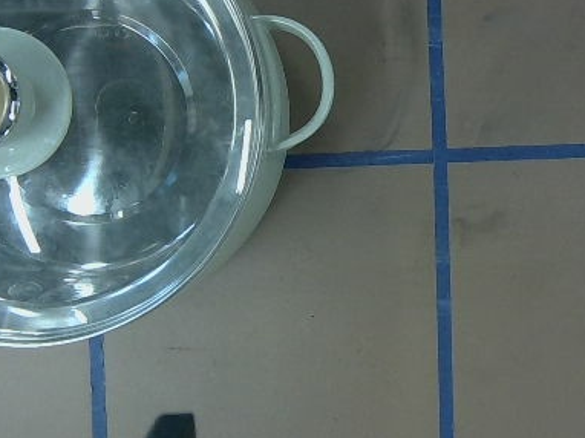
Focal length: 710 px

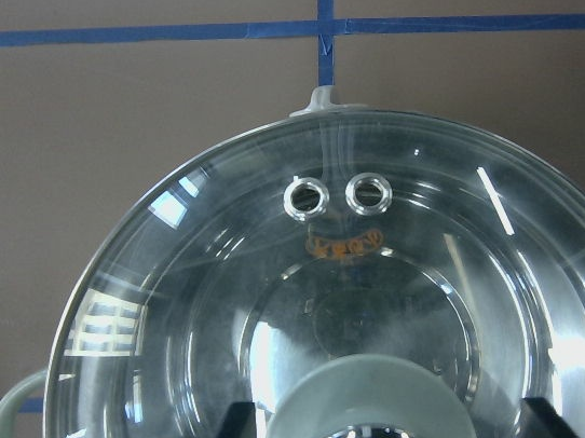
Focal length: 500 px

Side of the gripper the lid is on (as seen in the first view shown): left
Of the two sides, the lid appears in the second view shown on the right.
